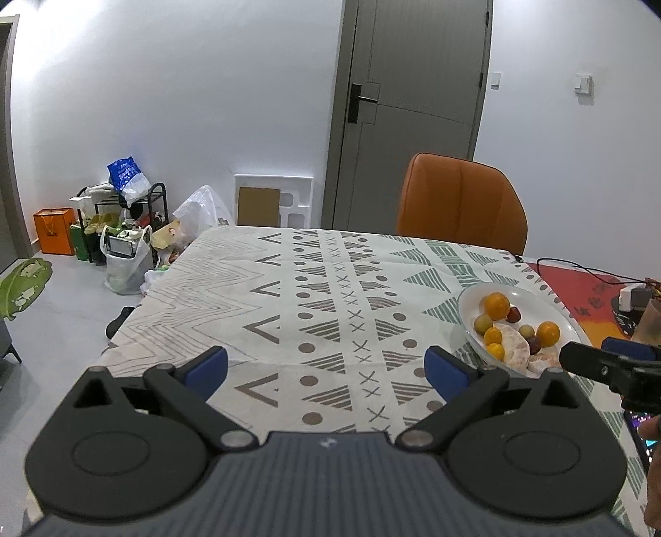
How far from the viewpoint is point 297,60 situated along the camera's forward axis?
1366 millimetres

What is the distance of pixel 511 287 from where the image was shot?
425 mm

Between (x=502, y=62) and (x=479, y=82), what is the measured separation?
228 millimetres

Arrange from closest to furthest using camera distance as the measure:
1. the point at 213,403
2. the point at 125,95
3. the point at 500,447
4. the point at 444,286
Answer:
1. the point at 500,447
2. the point at 213,403
3. the point at 444,286
4. the point at 125,95

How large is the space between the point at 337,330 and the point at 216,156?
161.2cm

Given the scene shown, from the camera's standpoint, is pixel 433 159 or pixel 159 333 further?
pixel 433 159

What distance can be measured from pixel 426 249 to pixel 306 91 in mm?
1330

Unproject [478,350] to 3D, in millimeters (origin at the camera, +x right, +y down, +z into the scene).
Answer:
(172, 85, 315)

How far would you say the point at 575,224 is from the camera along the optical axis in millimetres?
890

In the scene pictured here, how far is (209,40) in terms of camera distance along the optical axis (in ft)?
4.097

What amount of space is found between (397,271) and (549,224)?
1017 millimetres

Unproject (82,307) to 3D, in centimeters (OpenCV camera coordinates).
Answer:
(-140.6, 18.0, 133.6)

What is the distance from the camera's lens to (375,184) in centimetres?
174.8

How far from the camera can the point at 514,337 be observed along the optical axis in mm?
347

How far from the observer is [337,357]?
331mm

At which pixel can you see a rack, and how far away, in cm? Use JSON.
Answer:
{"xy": [161, 201], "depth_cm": 169.0}

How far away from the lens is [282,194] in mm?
1738

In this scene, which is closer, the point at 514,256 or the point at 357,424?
the point at 357,424
